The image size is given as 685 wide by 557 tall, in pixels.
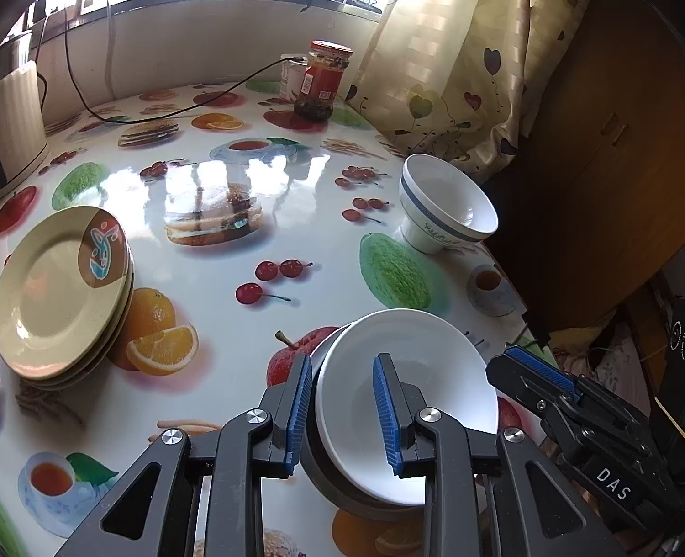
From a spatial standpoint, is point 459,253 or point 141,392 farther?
point 459,253

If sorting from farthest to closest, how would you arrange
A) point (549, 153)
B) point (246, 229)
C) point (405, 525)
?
1. point (549, 153)
2. point (246, 229)
3. point (405, 525)

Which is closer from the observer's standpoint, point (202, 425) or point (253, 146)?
point (202, 425)

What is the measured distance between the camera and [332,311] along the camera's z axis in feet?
0.713

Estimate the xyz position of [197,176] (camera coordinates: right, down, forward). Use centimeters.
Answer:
(-15.6, -11.1, 26.0)

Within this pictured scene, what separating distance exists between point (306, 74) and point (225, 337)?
39.5 centimetres

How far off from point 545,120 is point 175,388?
1.117 m

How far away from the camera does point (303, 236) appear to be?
0.831 ft

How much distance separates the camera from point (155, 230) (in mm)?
208

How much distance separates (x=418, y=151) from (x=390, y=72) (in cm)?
18.7

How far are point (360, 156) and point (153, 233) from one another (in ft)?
0.945

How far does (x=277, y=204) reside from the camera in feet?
0.877

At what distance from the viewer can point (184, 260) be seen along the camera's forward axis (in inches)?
7.93

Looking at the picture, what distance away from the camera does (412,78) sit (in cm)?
44.9

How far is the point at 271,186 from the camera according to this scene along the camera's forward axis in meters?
0.281

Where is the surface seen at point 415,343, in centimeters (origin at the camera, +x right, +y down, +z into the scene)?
(4.1, 3.7, 15.2)

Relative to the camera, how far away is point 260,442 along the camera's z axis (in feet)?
0.230

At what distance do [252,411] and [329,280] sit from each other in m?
0.161

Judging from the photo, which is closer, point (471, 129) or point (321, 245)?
point (321, 245)

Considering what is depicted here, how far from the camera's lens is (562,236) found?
71.9 centimetres

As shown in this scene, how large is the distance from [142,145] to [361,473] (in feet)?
1.347

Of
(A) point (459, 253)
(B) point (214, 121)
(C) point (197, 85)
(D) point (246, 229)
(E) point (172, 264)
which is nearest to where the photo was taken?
(E) point (172, 264)

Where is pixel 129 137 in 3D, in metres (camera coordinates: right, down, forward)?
(-0.298, -0.204, 0.273)
